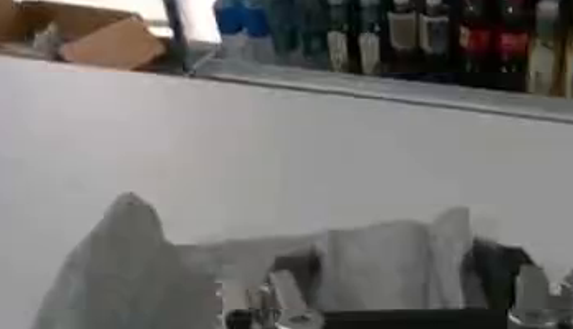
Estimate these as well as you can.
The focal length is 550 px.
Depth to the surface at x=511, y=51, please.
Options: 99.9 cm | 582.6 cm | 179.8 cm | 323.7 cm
99.9 cm
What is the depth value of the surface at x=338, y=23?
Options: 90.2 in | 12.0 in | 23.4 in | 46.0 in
46.0 in
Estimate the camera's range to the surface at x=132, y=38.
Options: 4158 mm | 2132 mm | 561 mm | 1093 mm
2132 mm
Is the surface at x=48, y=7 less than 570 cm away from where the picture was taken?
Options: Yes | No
Yes
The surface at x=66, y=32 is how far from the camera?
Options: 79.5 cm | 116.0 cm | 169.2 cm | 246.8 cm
246.8 cm
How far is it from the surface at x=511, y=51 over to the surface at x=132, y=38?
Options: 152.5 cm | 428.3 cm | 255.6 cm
152.5 cm
